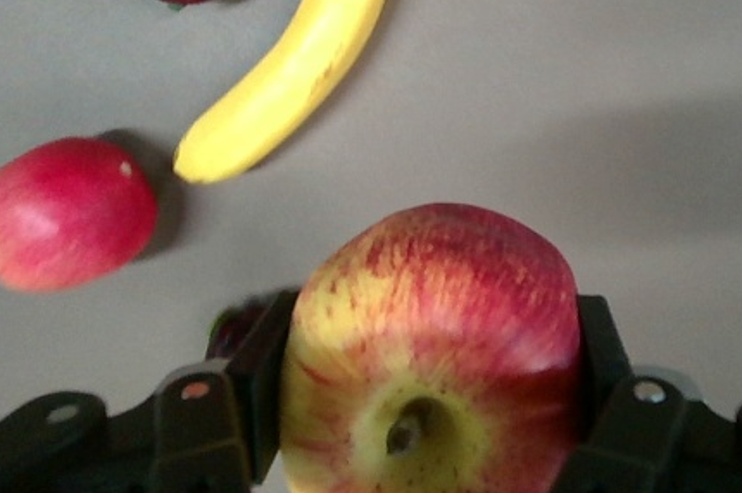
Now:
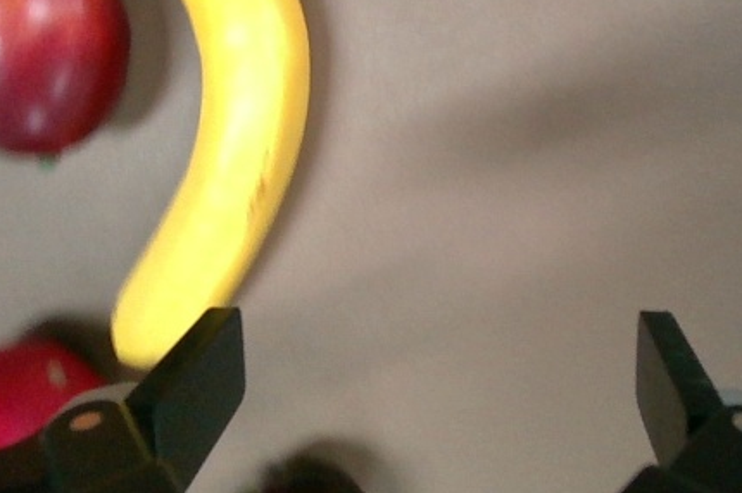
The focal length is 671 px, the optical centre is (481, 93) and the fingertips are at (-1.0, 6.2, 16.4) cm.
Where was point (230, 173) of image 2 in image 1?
[309, 53]
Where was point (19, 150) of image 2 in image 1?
out of view
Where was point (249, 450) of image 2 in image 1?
[244, 281]
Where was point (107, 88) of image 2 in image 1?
out of view
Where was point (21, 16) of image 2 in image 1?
out of view
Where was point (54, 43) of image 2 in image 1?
out of view
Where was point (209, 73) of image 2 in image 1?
out of view
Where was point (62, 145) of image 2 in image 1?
[189, 0]
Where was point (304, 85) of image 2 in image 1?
[379, 5]
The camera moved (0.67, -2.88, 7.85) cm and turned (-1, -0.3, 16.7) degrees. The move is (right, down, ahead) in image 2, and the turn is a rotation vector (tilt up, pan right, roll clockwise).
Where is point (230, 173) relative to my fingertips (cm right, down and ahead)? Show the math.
Same point in image 1: (309, 53)
Lens distortion: small
Without the rotation = (309, 53) rotated by (1, 0.3, -16.7) degrees = (307, 92)
Parallax in y = 92 − 173 = -81 px
Pixels from centre = 92 − 93 = -1 px
Depth = (focal length × move down − pixels from centre × move ahead) / parallax = (671 × (-2.88) − (-1) × 7.85) / (-81) = (-1932.48 − (-7.85)) / (-81) = -1924.63 / (-81) = 23.8 cm
Right of the camera = (x − centre x) × depth / focal length = (230 − 481) × 23.8 / 671 = -8.9 cm
Down from the camera = (y − centre y) × depth / focal length = (173 − 93) × 23.8 / 671 = 2.8 cm
From the fingertips = (right, down, depth) − fingertips = (-8.9, 2.8, 23.8) − (-1.0, 6.2, 16.4) = (-7.9, -3.4, 7.4) cm
Between the fingers? no
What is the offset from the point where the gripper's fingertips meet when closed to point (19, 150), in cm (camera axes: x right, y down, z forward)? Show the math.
Same point in image 1: out of view, so can't triangulate
Estimated depth ≈ 23.8 cm
Right of the camera ≈ -16.6 cm
Down from the camera ≈ 2.1 cm
From the fingertips = (right, down, depth) − fingertips = (-16.6, 2.1, 23.8) − (-1.0, 6.2, 16.4) = (-15.6, -4.1, 7.4) cm
Between the fingers? no
